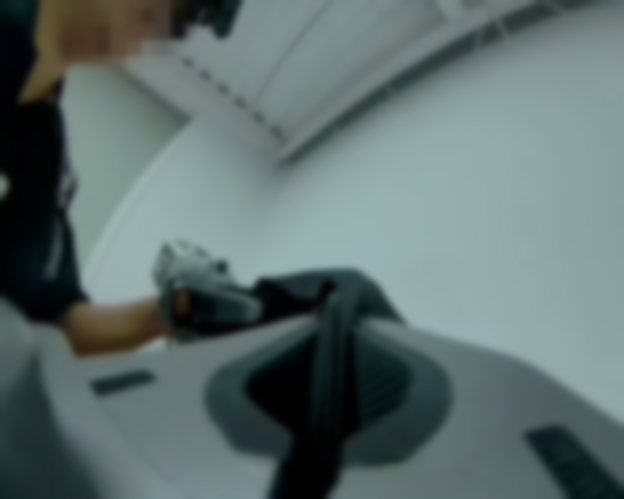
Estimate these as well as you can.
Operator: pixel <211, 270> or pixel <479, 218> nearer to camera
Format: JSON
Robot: {"value": "pixel <211, 270>"}
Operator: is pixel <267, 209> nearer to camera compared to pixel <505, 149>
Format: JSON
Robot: {"value": false}
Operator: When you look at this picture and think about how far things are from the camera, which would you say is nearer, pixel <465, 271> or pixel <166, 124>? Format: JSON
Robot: {"value": "pixel <465, 271>"}
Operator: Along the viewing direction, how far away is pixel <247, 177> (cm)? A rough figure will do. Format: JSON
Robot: {"value_cm": 185}
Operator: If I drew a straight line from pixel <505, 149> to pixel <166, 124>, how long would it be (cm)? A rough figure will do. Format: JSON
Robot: {"value_cm": 241}
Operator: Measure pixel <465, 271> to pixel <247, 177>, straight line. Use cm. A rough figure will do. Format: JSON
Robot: {"value_cm": 193}
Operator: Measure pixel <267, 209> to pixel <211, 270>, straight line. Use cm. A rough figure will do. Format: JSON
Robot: {"value_cm": 151}
